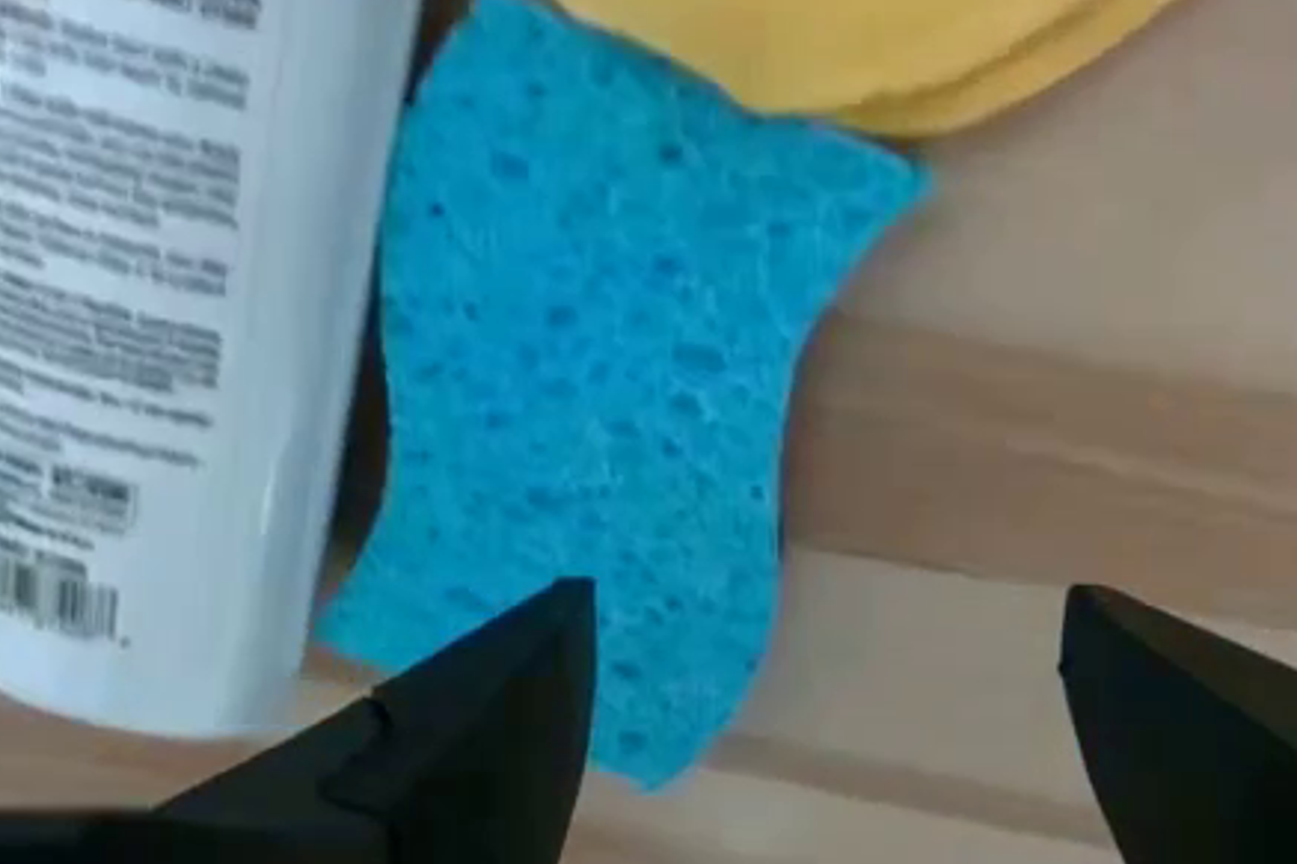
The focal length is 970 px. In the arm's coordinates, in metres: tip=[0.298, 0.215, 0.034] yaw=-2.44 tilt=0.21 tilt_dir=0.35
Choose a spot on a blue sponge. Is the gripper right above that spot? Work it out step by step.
Blue sponge: pixel (586, 393)
Where the gripper would land: (869, 493)
Offset right in the image ≈ -0.039 m
Offset up in the image ≈ 0.019 m
Image right, in the arm's axes = (cos(yaw), sin(yaw)) = (cos(-2.44), sin(-2.44)) = (-0.764, -0.645)
Image up, in the arm's axes = (-sin(yaw), cos(yaw)) = (0.645, -0.764)
Move = offset right × image right + offset up × image up = -0.039 × (-0.764, -0.645) + 0.019 × (0.645, -0.764) = (0.042, 0.011) m
Target = tip + move = (0.298, 0.215) + (0.042, 0.011) = (0.340, 0.226) m
Distance to move = √(0.042² + 0.011²) = 0.043 m
Lined up (within 0.02 m)? 0.043 ≥ 0.02, so no
